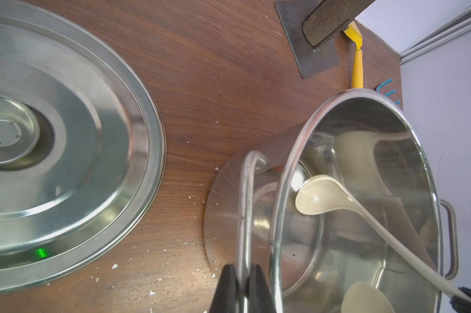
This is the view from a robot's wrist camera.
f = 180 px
Operator: Can you tell me the distance from the gripper's fingers to the flat round steel lid at (x=69, y=160)?
Robot: roughly 21.2 centimetres
